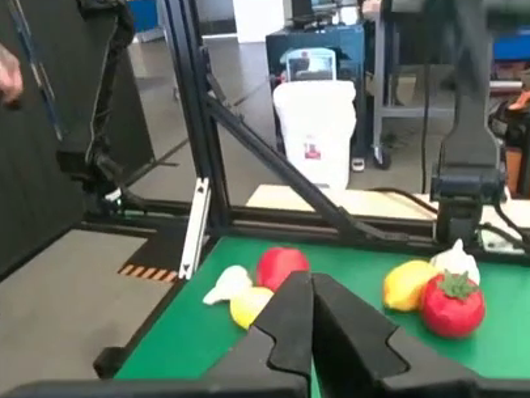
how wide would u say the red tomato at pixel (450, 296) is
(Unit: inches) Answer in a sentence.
The breadth of the red tomato at pixel (450, 296) is about 2.5 inches.
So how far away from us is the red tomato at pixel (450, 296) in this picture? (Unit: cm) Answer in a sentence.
In this image, the depth of the red tomato at pixel (450, 296) is roughly 45.2 centimeters.
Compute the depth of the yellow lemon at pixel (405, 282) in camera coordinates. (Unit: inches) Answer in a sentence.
The yellow lemon at pixel (405, 282) has a depth from the camera of 19.5 inches.
